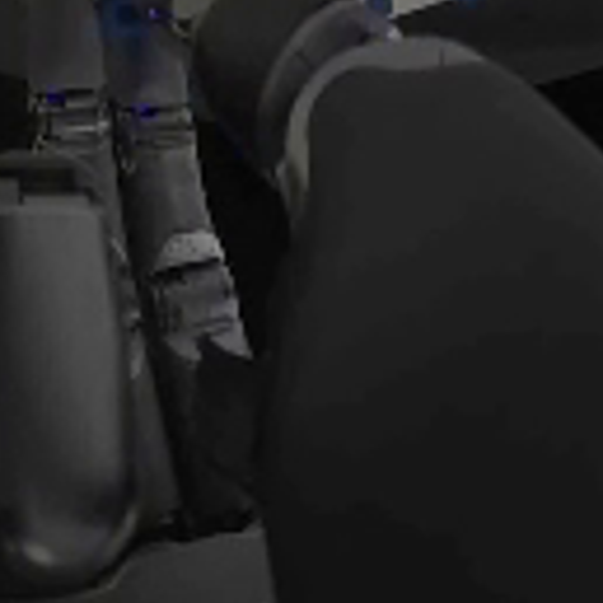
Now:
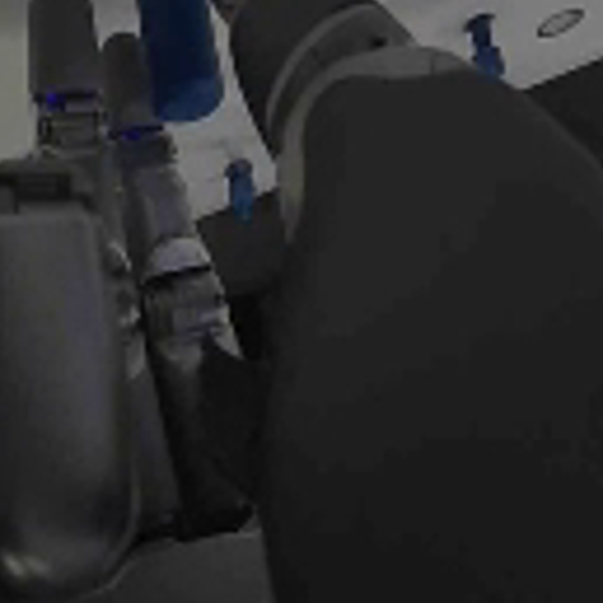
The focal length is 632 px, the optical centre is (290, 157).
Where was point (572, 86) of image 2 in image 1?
out of view
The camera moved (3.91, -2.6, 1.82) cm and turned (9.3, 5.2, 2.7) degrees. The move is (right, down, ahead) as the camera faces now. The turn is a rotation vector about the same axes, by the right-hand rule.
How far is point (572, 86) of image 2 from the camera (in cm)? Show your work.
In image 1: out of view, so can't triangulate
Depth ≈ 39.0 cm
